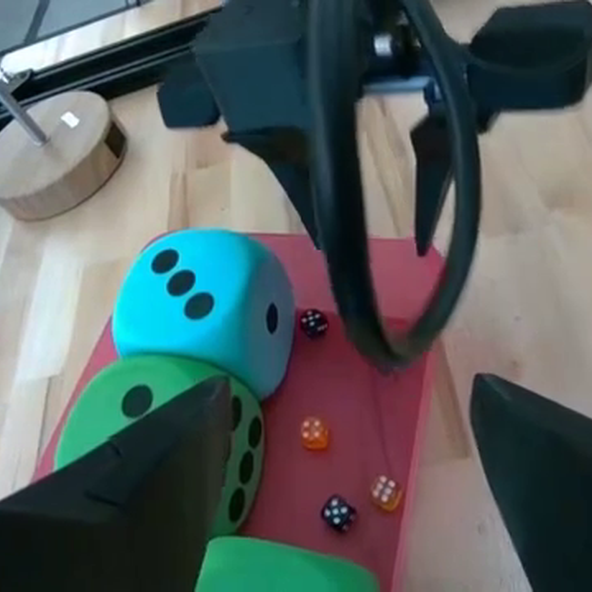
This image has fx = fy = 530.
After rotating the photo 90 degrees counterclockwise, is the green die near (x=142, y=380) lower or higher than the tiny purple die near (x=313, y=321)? lower
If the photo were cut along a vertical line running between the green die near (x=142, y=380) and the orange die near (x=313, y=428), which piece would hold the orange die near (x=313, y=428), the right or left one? right
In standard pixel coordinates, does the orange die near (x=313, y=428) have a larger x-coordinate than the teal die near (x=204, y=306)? yes
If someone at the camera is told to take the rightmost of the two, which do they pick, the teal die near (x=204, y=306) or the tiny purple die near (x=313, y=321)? the tiny purple die
